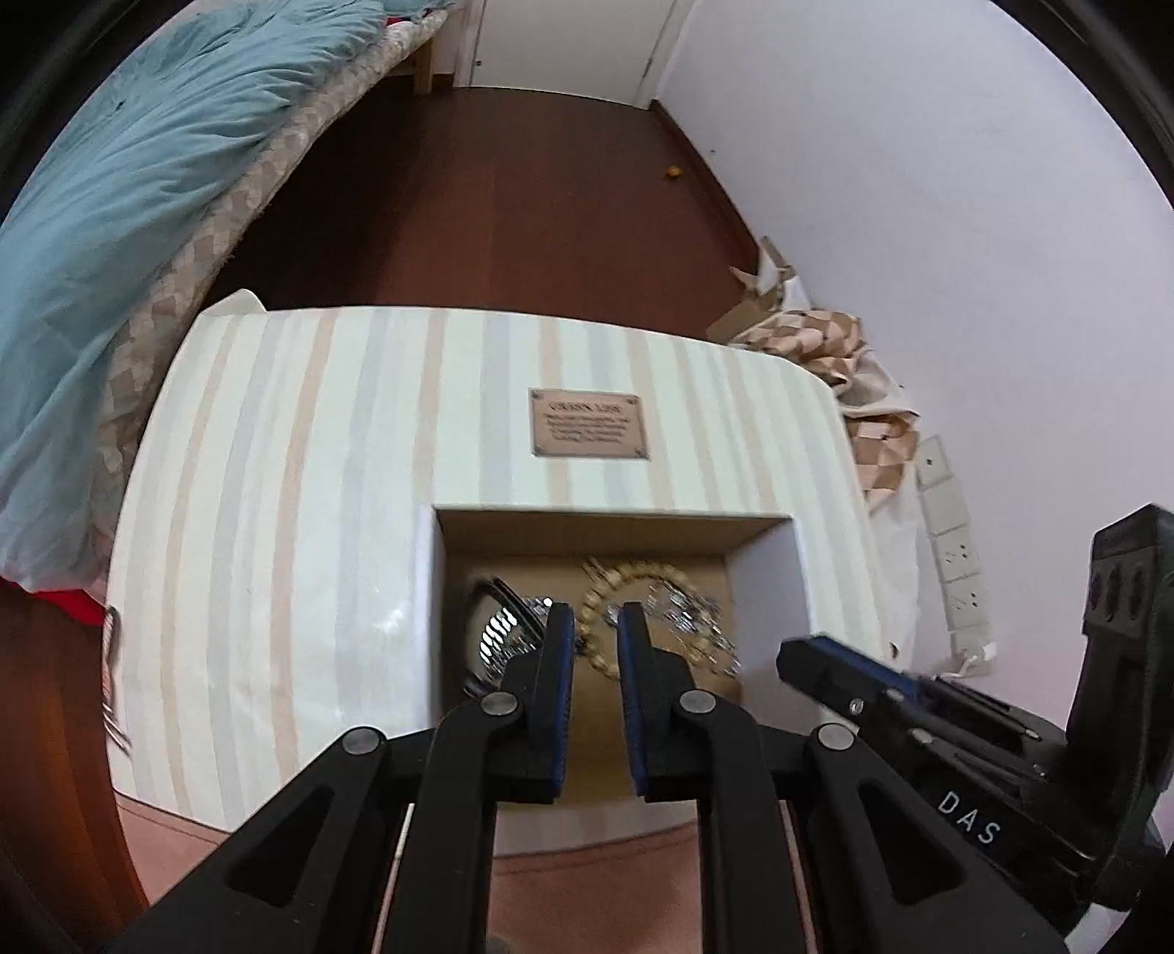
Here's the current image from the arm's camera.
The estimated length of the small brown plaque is 7 cm.
